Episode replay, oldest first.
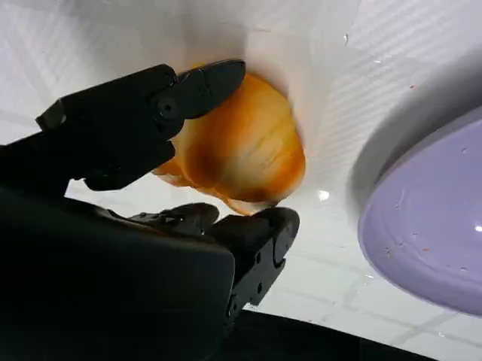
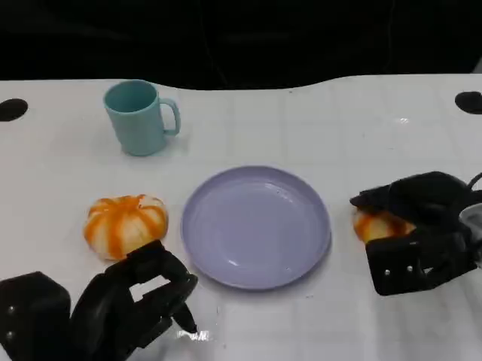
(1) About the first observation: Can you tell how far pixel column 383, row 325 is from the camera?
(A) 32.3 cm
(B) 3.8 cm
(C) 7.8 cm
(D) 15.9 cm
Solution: A
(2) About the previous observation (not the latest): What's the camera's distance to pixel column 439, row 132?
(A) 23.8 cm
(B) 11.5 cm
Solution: B
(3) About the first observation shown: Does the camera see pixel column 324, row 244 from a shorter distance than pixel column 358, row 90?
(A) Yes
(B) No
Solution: B
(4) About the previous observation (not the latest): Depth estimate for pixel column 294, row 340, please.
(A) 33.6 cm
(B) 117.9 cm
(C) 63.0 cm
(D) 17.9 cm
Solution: C
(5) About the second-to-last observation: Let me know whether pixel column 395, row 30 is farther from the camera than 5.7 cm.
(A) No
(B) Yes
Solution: B
